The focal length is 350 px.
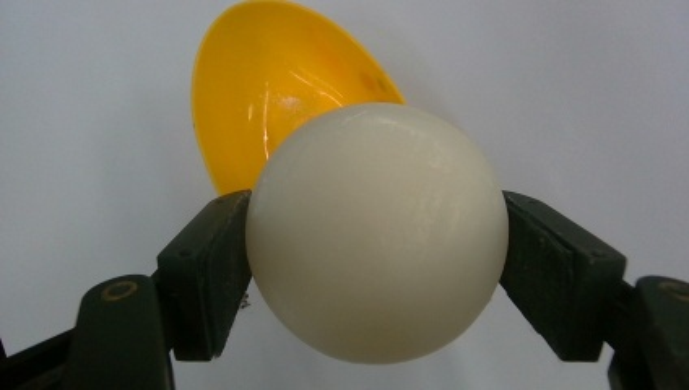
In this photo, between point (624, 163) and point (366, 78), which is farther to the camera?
point (624, 163)

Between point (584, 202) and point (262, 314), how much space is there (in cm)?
16.8

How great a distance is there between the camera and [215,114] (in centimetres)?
14.1

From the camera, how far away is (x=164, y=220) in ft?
0.614

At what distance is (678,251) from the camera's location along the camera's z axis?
0.165 metres

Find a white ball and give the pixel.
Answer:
(376, 233)

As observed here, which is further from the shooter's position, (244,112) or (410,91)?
(410,91)

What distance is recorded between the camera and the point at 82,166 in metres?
0.194

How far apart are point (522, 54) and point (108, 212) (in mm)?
233

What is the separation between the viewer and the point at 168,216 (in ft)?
0.613

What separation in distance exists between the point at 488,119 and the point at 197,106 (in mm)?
136

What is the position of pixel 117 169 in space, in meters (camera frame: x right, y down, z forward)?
(-0.124, -0.014, 0.192)

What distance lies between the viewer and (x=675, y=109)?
0.558 ft

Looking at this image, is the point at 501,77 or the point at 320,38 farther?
the point at 501,77

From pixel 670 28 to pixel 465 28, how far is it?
0.098m

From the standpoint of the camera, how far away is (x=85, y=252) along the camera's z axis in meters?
0.189

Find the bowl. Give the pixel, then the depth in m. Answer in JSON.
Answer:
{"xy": [268, 90], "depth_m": 0.154}

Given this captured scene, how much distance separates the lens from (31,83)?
0.201 m

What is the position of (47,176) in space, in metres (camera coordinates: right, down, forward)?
(-0.165, -0.010, 0.195)
